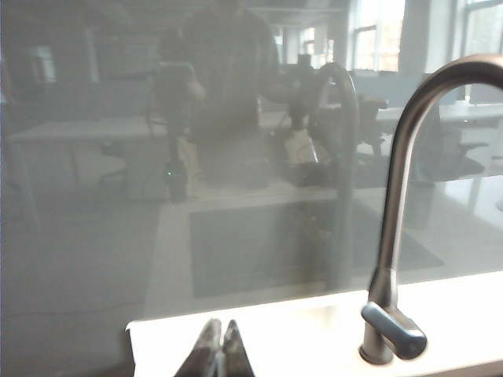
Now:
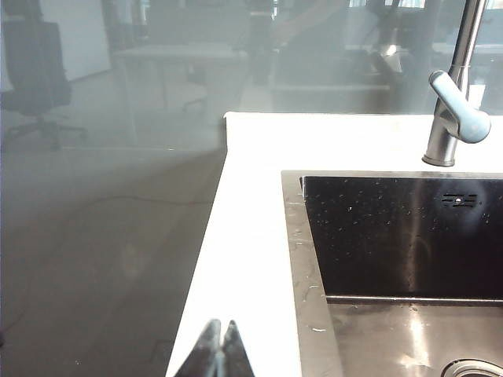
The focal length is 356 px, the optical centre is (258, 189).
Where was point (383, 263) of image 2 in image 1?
out of view
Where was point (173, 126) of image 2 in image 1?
[60, 349]
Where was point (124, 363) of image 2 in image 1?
out of view
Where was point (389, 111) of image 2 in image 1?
[316, 289]
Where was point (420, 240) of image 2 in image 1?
out of view
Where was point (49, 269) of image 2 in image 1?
out of view
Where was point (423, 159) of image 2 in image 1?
[360, 353]
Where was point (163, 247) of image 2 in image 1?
out of view
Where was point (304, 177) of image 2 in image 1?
out of view
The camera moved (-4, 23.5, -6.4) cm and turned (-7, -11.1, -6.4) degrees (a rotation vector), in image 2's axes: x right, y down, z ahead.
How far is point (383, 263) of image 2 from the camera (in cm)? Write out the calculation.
In image 1: out of view, so can't triangulate
Estimated depth ≈ 53.7 cm
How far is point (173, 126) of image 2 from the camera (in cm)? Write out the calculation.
In image 1: (60, 349)
Lens distortion: small
Without the rotation = (60, 349) rotated by (7, 11.1, 6.4) degrees = (136, 272)
Disparity in y = 272 − 126 = 146 px
Pixels from centre = 272 − 189 = 83 px
Depth = (focal length × move down − pixels from centre × move ahead) ÷ disparity = (356 × 23.5 − 83 × (-6.4)) ÷ 146 = (8366 − (-531.2)) ÷ 146 = 8897.2 ÷ 146 = 60.9 cm
